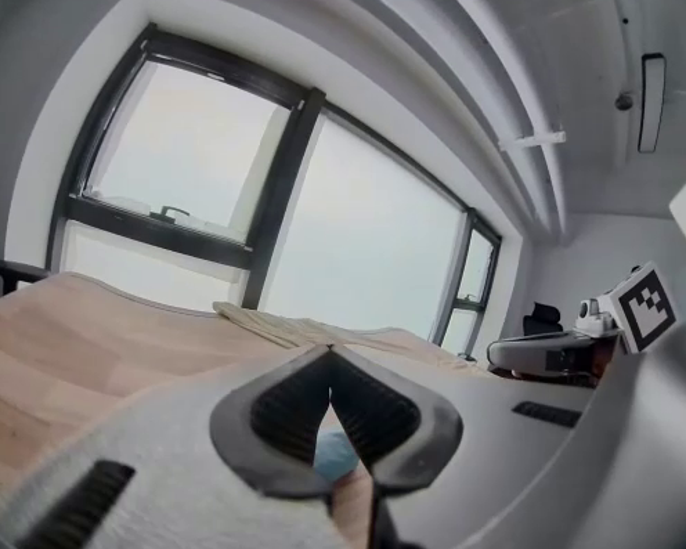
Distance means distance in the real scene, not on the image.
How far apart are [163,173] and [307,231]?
0.75m

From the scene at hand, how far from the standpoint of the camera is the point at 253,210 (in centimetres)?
84.7

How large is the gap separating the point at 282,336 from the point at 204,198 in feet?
2.31

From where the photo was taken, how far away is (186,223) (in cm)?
75.3

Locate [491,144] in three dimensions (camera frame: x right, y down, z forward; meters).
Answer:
(1.071, -0.867, 1.134)

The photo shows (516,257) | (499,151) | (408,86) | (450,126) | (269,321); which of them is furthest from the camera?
(516,257)

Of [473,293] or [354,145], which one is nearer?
[354,145]

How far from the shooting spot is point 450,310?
6.140ft

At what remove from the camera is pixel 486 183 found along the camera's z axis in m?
1.36

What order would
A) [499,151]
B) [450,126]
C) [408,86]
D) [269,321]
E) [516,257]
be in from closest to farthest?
[269,321] < [408,86] < [450,126] < [499,151] < [516,257]

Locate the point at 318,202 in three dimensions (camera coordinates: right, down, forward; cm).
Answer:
(-12.8, -38.4, 106.4)

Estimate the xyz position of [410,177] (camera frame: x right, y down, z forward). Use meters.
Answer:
(0.499, -0.691, 1.385)

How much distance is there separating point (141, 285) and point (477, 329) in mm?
3188

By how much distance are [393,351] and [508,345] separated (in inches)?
22.77

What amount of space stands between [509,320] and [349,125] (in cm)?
286.3

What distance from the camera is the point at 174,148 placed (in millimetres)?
638

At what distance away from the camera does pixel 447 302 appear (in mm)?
1886

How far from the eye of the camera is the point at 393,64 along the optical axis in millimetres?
713

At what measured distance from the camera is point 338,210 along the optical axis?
1.14 metres

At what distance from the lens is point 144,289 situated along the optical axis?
2.288 feet

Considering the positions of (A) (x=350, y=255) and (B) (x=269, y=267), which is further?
(A) (x=350, y=255)

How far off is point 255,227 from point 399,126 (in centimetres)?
94.9

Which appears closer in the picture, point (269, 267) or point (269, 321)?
point (269, 321)
